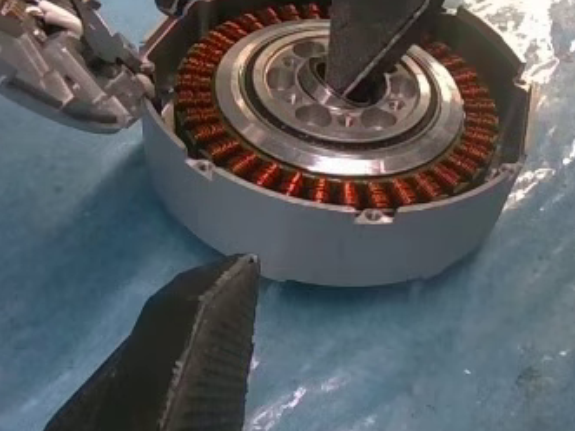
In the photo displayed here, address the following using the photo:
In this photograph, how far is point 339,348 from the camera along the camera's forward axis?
14.3cm

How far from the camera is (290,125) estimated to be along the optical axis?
14.8 cm

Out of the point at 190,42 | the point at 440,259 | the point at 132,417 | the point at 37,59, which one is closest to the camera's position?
the point at 132,417

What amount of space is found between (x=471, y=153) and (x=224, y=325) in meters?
0.088

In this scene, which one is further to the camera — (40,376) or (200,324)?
(40,376)

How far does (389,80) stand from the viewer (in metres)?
0.162

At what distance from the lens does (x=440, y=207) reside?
132mm

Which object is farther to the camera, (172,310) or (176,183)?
(176,183)

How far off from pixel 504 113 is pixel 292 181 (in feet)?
0.194

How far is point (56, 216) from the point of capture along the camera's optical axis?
0.162m

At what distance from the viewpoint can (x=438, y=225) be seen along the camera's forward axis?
0.440 feet

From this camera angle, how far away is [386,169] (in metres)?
0.143

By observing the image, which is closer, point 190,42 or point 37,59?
point 37,59

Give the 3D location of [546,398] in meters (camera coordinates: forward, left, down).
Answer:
(0.137, -0.053, 0.038)

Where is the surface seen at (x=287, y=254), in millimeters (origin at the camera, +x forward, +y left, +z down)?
(138, 0, 8)

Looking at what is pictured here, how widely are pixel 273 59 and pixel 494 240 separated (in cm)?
7.0

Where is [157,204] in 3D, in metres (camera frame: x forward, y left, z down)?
(0.167, 0.031, -0.003)

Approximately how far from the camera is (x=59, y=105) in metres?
0.121

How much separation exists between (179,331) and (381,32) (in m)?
0.102

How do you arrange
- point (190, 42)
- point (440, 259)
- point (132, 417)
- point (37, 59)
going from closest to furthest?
point (132, 417) → point (37, 59) → point (440, 259) → point (190, 42)

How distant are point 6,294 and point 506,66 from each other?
0.416 ft

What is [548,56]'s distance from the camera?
227 mm

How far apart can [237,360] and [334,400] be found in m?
0.050
